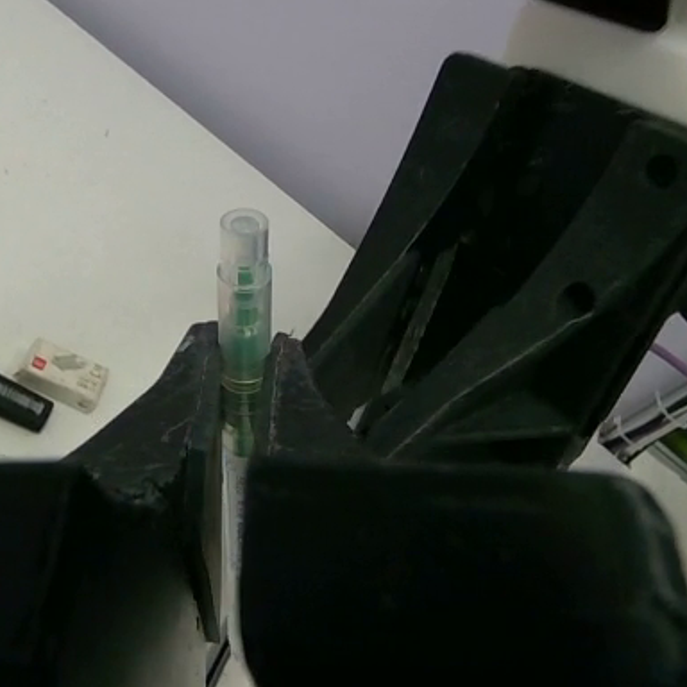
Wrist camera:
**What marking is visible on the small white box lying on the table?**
The small white box bears a small red mark.

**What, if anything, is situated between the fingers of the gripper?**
A slender, pen-like object with a clear cap and a green interior is between the fingers.

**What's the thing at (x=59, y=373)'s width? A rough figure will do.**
3 centimeters

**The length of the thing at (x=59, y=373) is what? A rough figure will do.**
6 centimeters

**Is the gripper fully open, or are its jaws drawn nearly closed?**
Nearly closed.

